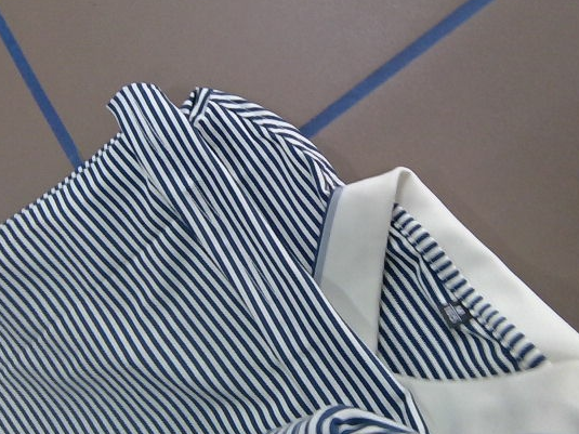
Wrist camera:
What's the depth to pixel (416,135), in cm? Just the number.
30.5
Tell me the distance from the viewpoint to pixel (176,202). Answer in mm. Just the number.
320
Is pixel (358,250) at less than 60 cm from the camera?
Yes
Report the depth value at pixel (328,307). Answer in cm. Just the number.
28.4
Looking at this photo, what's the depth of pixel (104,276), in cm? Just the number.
33.2
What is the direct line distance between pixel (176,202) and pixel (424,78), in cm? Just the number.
17.4
